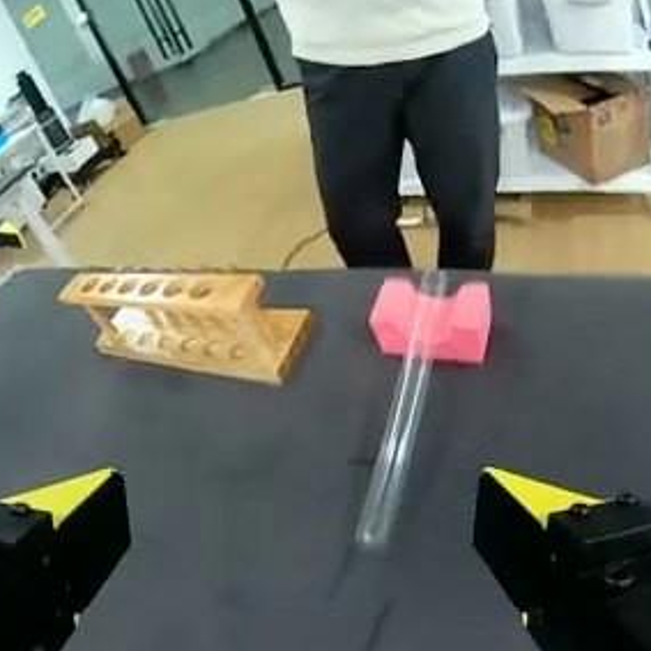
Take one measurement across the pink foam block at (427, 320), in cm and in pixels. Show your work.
Real size: about 8.4 cm
Opposite edges: (371, 317), (488, 324)
Apparent size = sqrt((488 - 371)^2 + (324 - 317)^2) = 117 px
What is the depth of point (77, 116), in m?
3.78
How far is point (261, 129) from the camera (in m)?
2.98
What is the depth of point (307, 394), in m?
0.36
